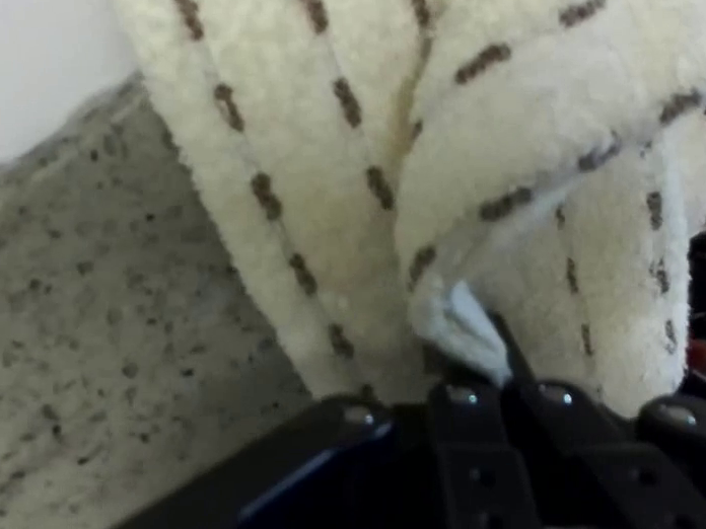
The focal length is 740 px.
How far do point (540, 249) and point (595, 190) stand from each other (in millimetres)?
17

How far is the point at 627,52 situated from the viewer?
12.8cm

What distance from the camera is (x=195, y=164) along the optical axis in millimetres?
152

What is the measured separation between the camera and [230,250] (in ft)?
0.519

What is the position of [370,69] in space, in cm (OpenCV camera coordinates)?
(0.3, -3.7, 14.3)

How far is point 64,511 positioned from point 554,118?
14.2 cm

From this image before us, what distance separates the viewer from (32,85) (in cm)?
15.1

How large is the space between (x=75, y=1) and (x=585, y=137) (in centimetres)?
10.2

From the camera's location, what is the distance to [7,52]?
0.147 m

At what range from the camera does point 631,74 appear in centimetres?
12.8

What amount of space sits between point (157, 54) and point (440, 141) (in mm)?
58

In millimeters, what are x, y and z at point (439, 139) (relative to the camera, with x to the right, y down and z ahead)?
(16, -23, 135)

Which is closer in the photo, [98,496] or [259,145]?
[259,145]

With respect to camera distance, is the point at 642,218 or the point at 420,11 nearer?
the point at 420,11

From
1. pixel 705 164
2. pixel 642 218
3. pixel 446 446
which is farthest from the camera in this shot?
pixel 705 164

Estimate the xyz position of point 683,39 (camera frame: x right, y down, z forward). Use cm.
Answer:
(5.6, -3.8, 12.9)

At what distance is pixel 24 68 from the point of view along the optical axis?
0.489 feet

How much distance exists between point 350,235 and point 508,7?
52 mm

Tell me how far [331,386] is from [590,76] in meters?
0.082

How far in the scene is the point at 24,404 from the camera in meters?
0.165

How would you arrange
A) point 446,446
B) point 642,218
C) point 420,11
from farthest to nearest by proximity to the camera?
1. point 642,218
2. point 420,11
3. point 446,446

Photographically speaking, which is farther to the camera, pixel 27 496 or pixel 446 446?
pixel 27 496

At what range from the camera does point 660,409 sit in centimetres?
12.2
